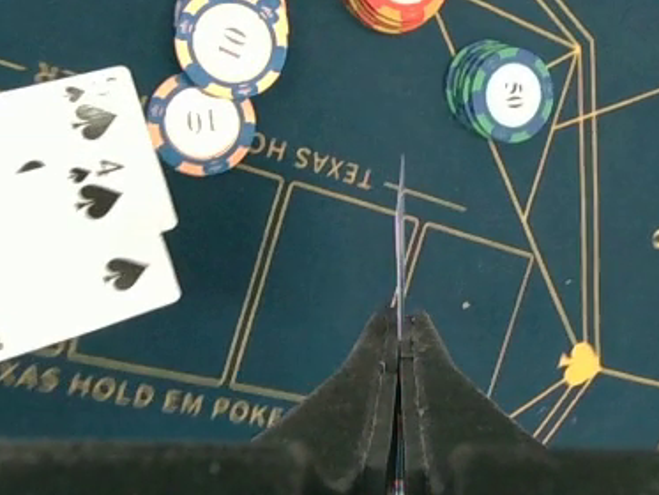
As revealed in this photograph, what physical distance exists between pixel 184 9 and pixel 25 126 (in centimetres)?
7.0

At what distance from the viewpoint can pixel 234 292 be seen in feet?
0.947

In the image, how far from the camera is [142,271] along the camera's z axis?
0.277m

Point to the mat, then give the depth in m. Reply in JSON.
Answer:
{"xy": [356, 267], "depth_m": 0.301}

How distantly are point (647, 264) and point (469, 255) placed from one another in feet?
0.338

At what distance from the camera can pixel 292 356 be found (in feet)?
0.984

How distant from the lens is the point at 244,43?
0.257m

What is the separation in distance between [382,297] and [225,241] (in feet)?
0.239

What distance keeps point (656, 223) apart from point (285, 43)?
0.209 metres

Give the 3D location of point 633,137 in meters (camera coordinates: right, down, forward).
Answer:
(0.150, -0.054, 0.326)

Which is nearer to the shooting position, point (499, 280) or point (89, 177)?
point (89, 177)

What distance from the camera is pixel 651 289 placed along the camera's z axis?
34.4cm

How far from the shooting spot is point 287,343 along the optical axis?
0.299 metres

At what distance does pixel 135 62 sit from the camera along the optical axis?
26.3 centimetres

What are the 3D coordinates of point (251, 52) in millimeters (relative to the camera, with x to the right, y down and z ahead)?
(-28, -72, 258)

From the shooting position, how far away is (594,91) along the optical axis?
316 millimetres

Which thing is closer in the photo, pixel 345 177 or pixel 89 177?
pixel 89 177

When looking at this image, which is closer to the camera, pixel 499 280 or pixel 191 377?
pixel 191 377

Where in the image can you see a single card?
(400, 221)
